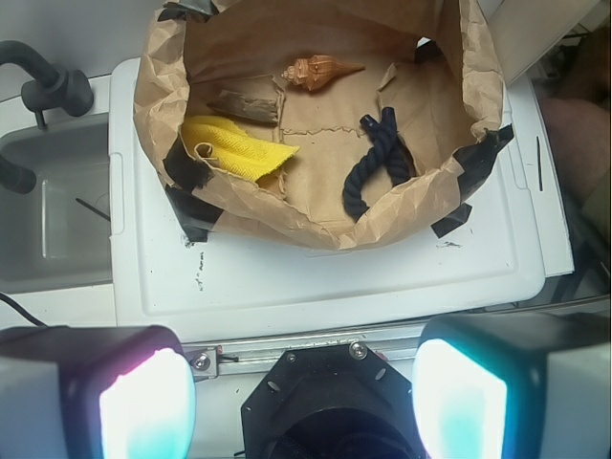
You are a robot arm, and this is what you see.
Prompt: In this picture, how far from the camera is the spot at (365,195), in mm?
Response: The camera is 302 millimetres from the spot at (365,195).

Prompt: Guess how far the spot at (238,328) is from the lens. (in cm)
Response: That's 29.2 centimetres.

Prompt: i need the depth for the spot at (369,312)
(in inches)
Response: The depth is 11.6 inches.

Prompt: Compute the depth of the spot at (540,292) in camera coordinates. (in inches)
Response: Approximately 12.1 inches.

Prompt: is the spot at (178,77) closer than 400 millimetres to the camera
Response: Yep.

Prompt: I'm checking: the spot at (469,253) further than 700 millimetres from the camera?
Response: Nope.

